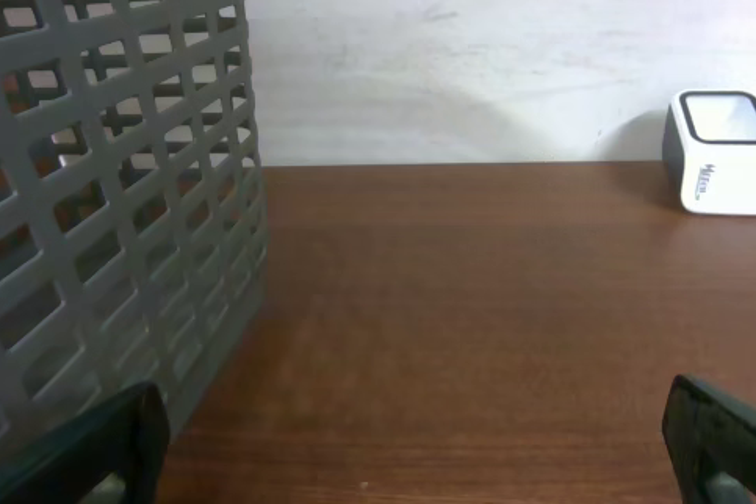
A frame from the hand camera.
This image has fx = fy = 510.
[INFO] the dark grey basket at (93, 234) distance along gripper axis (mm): 94
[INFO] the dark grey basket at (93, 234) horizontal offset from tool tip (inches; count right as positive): -4.7
